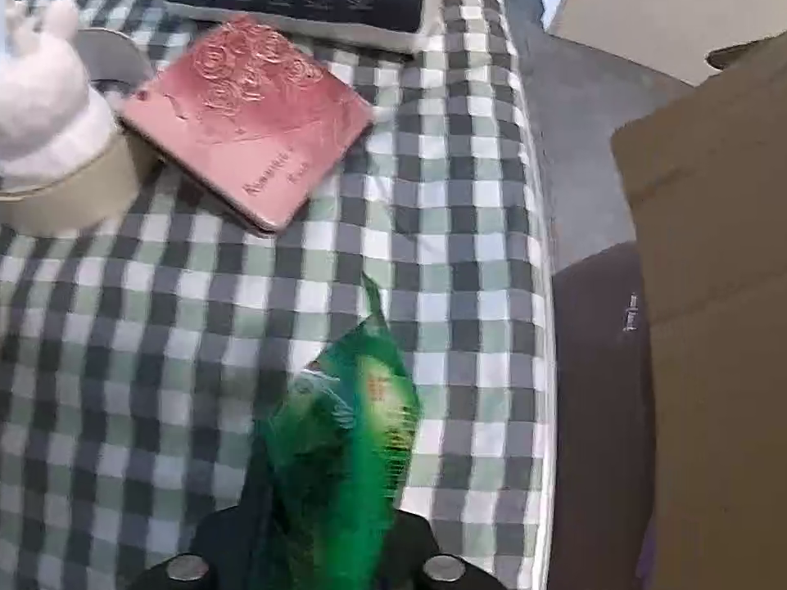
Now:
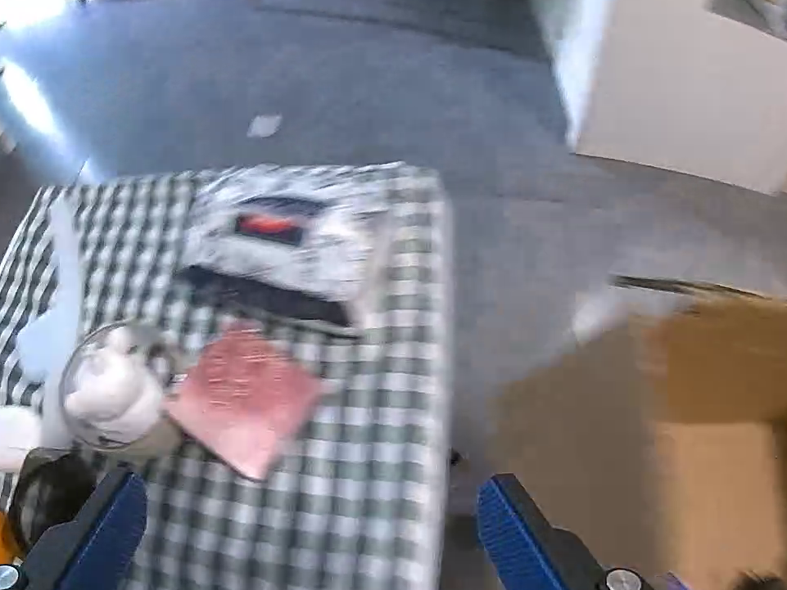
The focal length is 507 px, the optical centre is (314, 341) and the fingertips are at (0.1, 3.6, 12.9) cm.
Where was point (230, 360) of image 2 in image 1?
[234, 56]
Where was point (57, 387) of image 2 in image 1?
out of view
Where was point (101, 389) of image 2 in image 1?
[22, 78]
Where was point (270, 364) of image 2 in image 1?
[295, 68]
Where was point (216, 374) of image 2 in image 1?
[213, 69]
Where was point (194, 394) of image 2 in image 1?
[175, 93]
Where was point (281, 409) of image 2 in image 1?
[311, 126]
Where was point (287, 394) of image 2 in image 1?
[321, 108]
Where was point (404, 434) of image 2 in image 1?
[500, 171]
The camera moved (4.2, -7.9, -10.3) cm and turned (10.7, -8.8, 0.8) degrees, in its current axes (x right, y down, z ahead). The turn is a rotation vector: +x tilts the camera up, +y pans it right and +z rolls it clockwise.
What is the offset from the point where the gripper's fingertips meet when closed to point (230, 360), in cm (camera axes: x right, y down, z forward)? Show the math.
Match in image 1: (234, 56)
Lens distortion: too large to triangulate
Depth ≈ 27.6 cm
Right of the camera = (x - centre x) * depth / focal length = (230 - 314) * 27.6 / 507 = -4.6 cm
Down from the camera = (y - centre y) * depth / focal length = (360 - 341) * 27.6 / 507 = 1.0 cm
From the fingertips = (right, down, depth) - fingertips = (-4.6, 1.0, 27.6) - (0.1, 3.6, 12.9) = (-4.7, -2.6, 14.7) cm
Would the fingertips close on that exact spot? no
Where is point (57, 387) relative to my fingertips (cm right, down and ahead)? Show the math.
Match in image 1: out of view, so can't triangulate
Depth ≈ 28.7 cm
Right of the camera ≈ -16.0 cm
Down from the camera ≈ 2.9 cm
From the fingertips = (right, down, depth) - fingertips = (-16.0, 2.9, 28.7) - (0.1, 3.6, 12.9) = (-16.1, -0.7, 15.8) cm
Would the fingertips close on that exact spot? no
